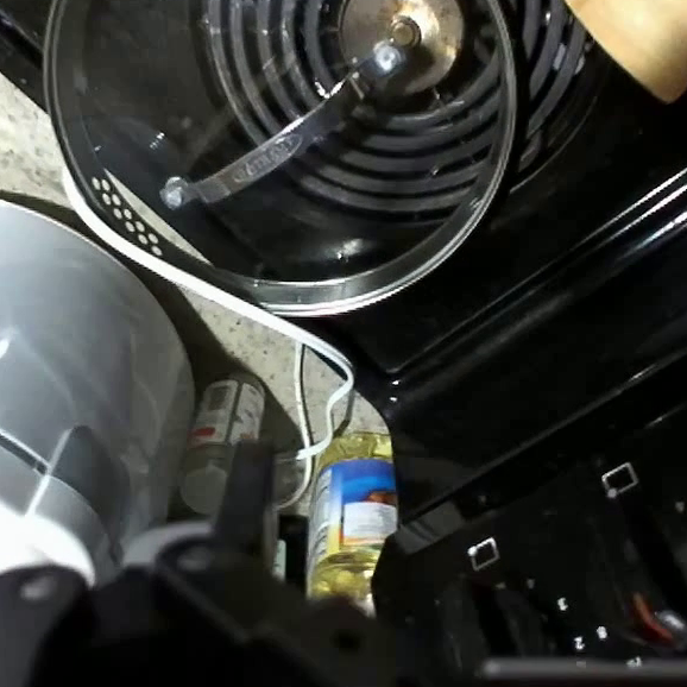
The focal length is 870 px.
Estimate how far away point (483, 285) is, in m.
0.52
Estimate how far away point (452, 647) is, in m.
0.38
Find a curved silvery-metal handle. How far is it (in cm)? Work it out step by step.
Position in the image: (378, 67)
Edge pixels: (171, 207), (406, 55)
Apparent span = sqrt((406 - 171)^2 + (207 - 55)^2) = 280 px
Actual span: about 15.3 cm
Distance = focal length * actual span / apparent span = 870 * 15.3 / 280 = 47.5 cm
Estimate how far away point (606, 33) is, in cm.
41.2
